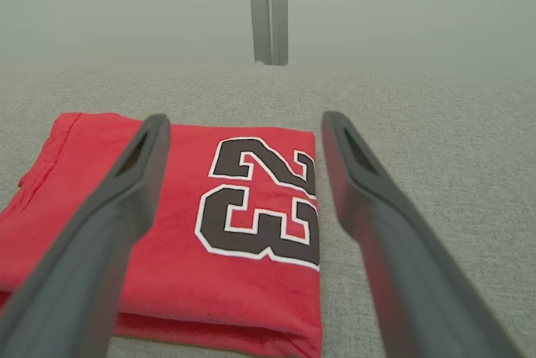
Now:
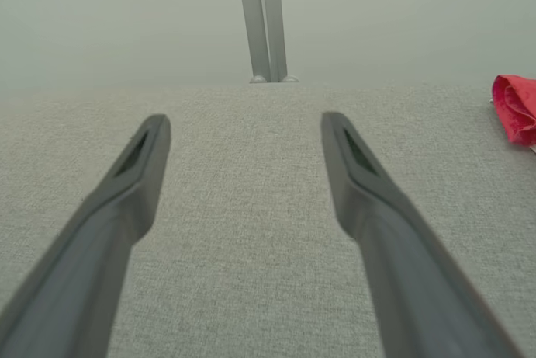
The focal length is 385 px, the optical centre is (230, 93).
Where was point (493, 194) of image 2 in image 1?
[477, 174]
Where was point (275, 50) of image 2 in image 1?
[278, 37]
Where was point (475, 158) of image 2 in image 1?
[463, 143]
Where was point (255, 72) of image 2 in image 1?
[256, 58]
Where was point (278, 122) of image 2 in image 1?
[279, 99]
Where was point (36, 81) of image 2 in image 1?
[38, 52]
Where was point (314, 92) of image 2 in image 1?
[315, 75]
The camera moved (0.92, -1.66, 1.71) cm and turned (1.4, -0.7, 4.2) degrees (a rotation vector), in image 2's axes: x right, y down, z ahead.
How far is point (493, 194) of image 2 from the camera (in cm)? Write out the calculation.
Match in image 1: (477, 174)
Lens distortion: small
With the camera's turn undone = (477, 174) rotated by (-1.4, 0.7, -4.2) degrees = (491, 166)
Disparity in y = 166 - 194 = -28 px
Pixels from centre = 166 - 93 = 73 px
Depth = (focal length * move down - pixels from centre * move ahead) / disparity = (385 * (-1.66) - 73 * 1.71) / (-28) = (-639.1 - 124.83) / (-28) = -763.93 / (-28) = 27.3 cm
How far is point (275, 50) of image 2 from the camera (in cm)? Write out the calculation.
Match in image 1: (278, 37)
Lens distortion: small
With the camera's turn undone = (278, 37) rotated by (-1.4, 0.7, -4.2) degrees = (279, 43)
Disparity in y = 43 - 50 = -7 px, too small to triangulate
Depth ~ 78.5 cm
